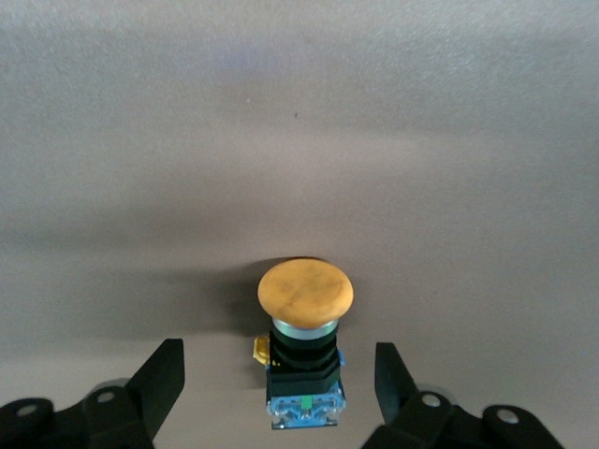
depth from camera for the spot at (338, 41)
0.126 m
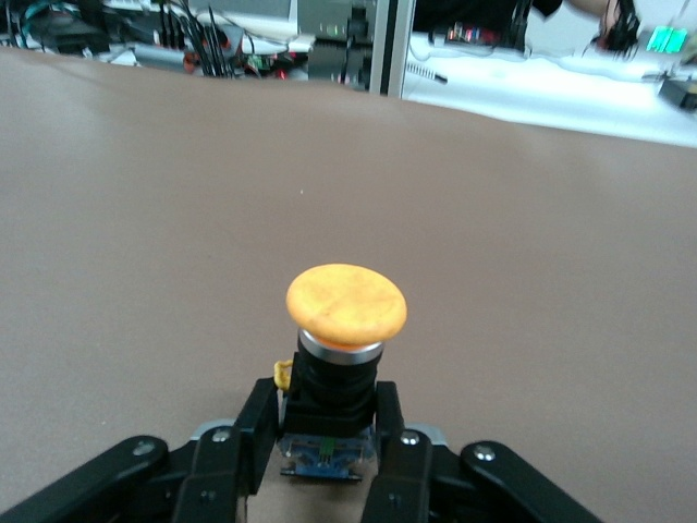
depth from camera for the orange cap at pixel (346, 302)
0.130 m
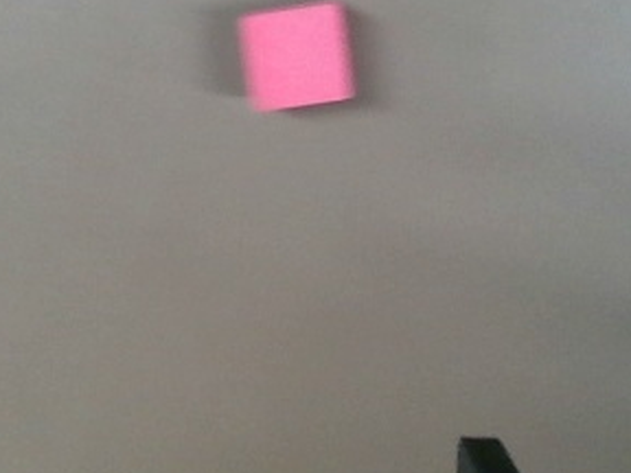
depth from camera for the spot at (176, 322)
0.628 m
